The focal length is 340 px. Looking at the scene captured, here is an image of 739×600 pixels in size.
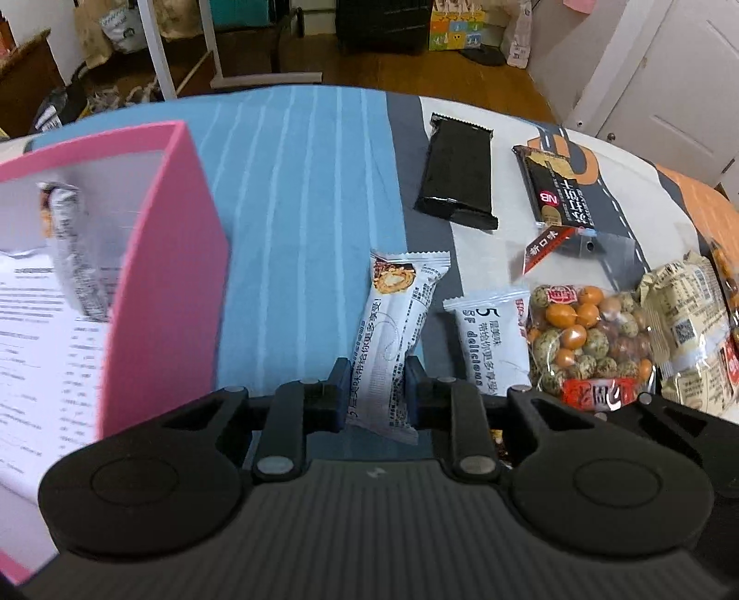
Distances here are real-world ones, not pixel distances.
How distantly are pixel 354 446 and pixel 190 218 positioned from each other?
139mm

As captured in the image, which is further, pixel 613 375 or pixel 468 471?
pixel 613 375

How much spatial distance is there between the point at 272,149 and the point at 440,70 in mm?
1183

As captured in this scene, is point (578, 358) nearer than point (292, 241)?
Yes

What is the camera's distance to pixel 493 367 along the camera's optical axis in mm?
163

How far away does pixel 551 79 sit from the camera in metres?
1.063

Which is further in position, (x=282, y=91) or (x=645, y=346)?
(x=282, y=91)

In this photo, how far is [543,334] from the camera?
18.5 centimetres

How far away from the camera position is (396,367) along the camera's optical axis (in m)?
0.155

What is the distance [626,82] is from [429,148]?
1.105 m

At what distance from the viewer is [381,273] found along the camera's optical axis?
178 millimetres

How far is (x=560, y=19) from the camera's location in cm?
87.6

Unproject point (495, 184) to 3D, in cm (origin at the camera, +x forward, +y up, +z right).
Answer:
(26.1, 8.2, 10.0)

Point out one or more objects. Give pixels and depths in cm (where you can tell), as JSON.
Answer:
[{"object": "white cake-roll packet", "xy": [398, 338], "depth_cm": 15.9}, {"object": "grey-wrapped snack", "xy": [74, 259]}, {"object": "black wrapper", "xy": [457, 179], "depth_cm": 24.0}, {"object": "bedspread", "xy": [295, 221], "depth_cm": 22.8}, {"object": "beige packet", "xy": [684, 314]}, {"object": "pink box", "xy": [171, 276], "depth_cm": 12.1}]

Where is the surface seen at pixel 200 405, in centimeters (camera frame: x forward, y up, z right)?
(8.6, -3.4, -4.9)

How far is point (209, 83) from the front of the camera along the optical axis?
897 mm

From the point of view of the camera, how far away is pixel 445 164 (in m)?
0.248

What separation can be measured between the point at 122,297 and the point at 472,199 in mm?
218
